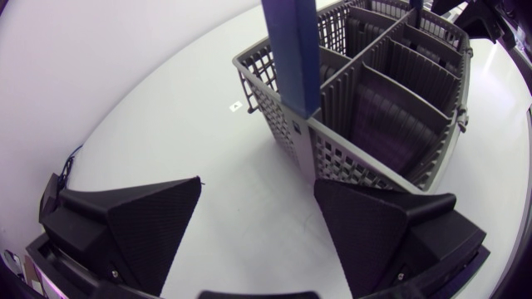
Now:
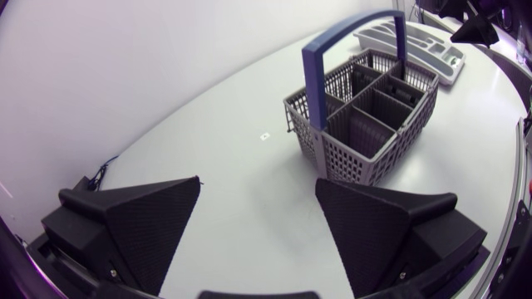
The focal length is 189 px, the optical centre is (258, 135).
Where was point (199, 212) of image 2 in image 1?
hidden
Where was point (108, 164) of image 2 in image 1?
[74, 155]
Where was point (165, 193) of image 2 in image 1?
on the gripper
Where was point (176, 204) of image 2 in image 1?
on the gripper
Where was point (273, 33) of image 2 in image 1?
out of view
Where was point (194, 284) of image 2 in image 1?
out of view
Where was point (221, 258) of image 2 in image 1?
[185, 282]
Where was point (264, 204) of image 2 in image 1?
[234, 209]
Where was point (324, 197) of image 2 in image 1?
on the gripper
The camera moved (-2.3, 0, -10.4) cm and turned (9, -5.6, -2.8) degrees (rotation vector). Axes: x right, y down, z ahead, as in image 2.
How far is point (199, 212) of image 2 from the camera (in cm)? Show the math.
Match in image 1: hidden, so can't triangulate
Depth ≈ 31.4 cm
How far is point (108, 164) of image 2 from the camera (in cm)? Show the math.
Match in image 1: (74, 155)
Lens distortion: too large to triangulate
Depth ≈ 59.0 cm
